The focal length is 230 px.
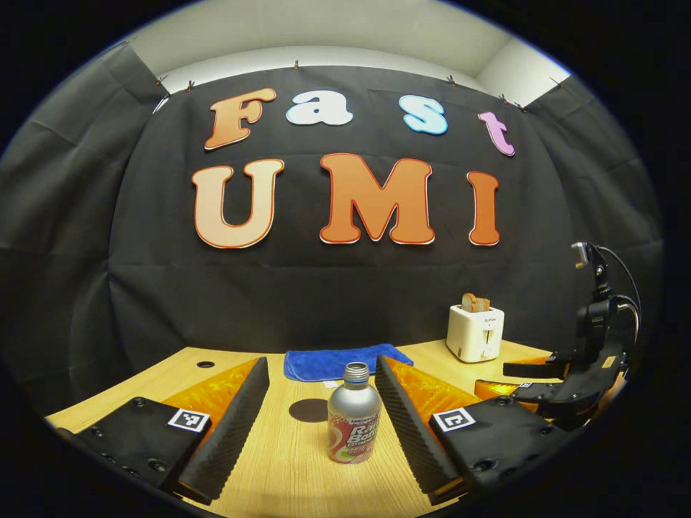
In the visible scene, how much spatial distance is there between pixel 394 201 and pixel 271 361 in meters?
0.620

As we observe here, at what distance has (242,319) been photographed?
58.9 centimetres

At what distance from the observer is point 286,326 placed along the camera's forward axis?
2.001 ft

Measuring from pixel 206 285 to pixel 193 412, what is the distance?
60.9 cm

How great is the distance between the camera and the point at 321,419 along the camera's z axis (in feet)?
0.990

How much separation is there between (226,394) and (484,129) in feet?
3.835

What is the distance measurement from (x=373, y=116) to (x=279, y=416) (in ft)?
3.154

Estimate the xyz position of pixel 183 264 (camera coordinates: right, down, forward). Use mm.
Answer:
(-471, 16, 556)

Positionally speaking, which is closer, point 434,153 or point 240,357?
point 240,357

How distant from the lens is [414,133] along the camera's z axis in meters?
0.667

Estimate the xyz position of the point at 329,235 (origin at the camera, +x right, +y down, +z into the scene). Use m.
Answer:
(-0.043, -0.071, 0.613)

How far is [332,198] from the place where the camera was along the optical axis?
613 mm

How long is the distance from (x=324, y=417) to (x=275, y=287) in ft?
1.324

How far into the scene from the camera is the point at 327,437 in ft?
0.834

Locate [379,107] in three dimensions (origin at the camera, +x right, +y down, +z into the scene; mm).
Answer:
(143, -618, 657)

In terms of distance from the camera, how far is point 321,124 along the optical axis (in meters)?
0.627

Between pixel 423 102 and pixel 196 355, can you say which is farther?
pixel 423 102

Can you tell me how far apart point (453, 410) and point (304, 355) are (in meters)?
0.556

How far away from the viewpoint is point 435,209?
2.191ft

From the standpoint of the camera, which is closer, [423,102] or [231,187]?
[231,187]

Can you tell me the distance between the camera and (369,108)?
2.141 feet
